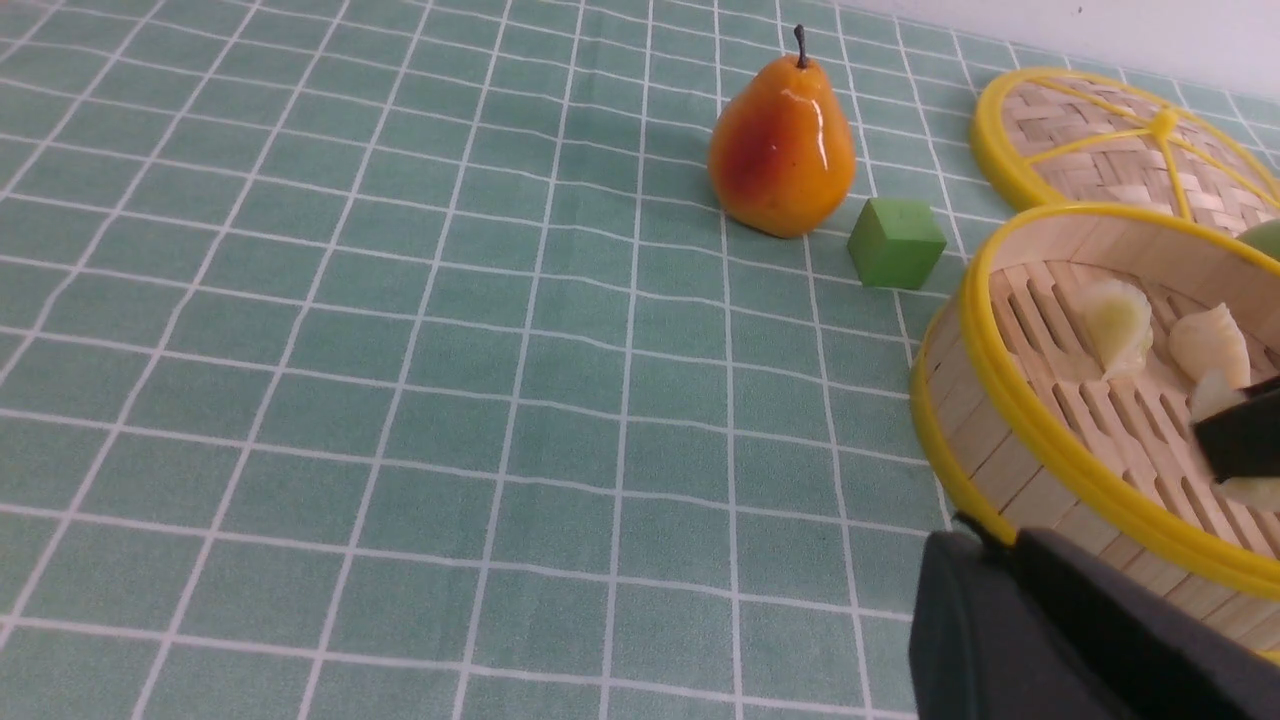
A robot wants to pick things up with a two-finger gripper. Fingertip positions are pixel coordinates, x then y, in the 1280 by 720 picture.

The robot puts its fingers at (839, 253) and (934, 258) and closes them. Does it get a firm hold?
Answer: Yes

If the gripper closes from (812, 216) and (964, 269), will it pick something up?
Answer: No

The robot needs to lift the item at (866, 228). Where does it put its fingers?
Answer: [[823, 261], [952, 258]]

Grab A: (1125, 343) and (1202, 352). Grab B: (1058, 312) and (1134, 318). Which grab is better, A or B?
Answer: B

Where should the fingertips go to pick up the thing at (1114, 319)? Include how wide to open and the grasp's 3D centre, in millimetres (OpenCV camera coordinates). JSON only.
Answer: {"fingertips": [[1058, 273], [1160, 384]], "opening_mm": 78, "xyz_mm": [226, -22, 445]}

